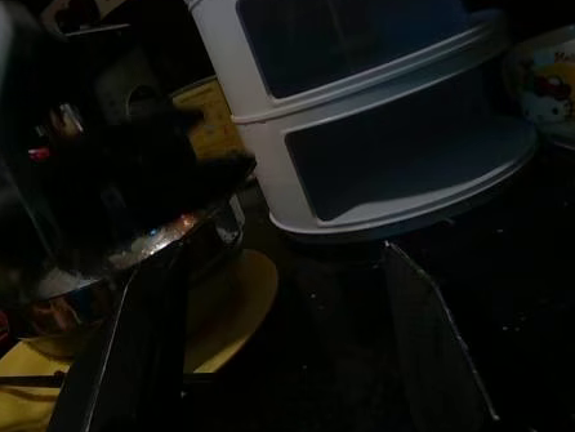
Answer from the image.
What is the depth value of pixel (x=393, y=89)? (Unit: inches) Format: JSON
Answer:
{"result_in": 13.5}
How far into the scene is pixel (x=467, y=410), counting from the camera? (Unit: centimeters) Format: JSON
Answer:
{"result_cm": 7.5}
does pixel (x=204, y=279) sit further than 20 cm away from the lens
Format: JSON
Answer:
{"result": true}
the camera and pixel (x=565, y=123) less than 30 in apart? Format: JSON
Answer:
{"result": true}
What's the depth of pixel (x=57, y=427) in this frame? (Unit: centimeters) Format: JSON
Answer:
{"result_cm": 6.4}
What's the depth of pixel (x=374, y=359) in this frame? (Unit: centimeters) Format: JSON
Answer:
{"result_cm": 25.9}
